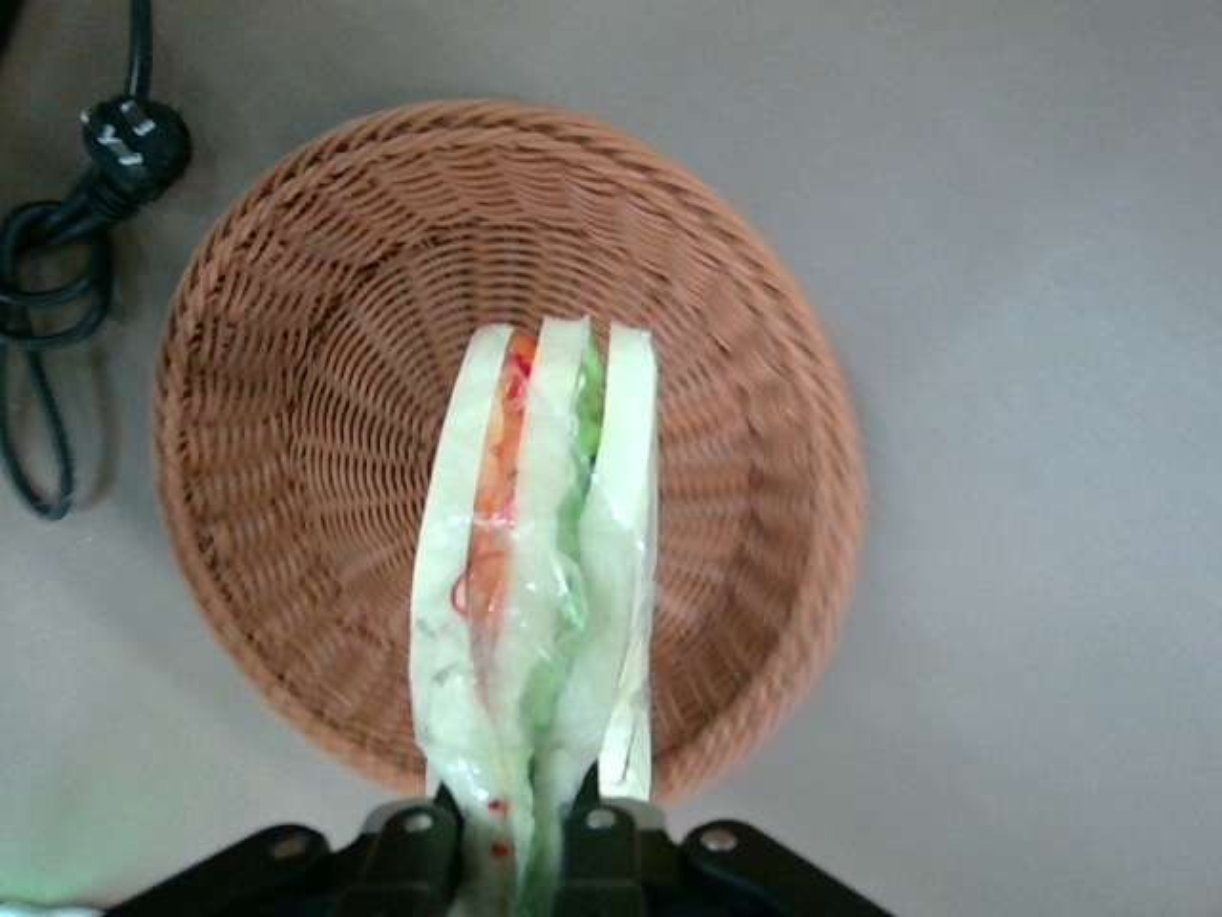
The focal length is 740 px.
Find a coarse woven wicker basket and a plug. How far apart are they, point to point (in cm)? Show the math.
Coarse woven wicker basket: pixel (430, 220), depth ≈ 30.5 cm
Plug: pixel (138, 142), depth ≈ 31.2 cm
Offset in the image plane ≈ 13.1 cm
Depth offset = 31.2 - 30.5 = 0.7 cm
Straight-line distance = sqrt(offset in the image plane^2 + depth offset^2) = sqrt(13.1^2 + 0.7^2) = 13.1 cm
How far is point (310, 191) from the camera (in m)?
0.276
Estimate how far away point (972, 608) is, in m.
0.315
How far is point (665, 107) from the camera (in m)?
0.291
